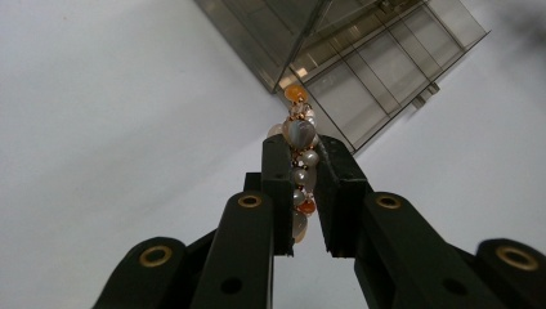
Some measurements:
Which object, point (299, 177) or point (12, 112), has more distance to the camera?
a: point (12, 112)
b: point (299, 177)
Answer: a
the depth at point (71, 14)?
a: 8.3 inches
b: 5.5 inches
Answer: a
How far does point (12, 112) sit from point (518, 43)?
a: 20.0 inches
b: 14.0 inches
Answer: a
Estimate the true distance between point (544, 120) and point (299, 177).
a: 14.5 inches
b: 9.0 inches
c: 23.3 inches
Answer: a
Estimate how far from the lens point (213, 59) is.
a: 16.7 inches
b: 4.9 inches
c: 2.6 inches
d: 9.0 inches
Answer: d
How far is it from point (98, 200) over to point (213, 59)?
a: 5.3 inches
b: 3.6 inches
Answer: a
